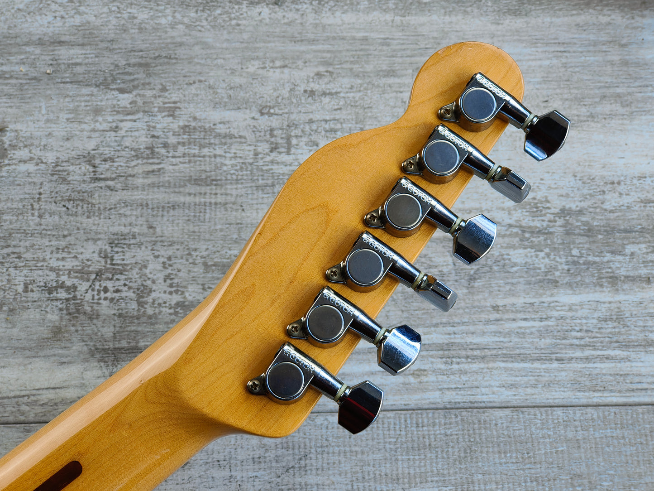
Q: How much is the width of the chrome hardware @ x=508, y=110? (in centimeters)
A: 1.7 cm
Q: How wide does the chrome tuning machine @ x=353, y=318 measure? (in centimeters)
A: 1.6 cm
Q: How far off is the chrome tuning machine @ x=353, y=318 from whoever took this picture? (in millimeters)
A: 254 mm
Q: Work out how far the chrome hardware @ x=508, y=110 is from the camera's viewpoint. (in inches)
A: 10.4 in
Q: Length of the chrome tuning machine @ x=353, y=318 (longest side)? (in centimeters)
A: 4.3 cm
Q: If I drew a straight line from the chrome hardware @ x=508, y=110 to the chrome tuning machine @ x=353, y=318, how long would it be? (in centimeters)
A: 9.9 cm
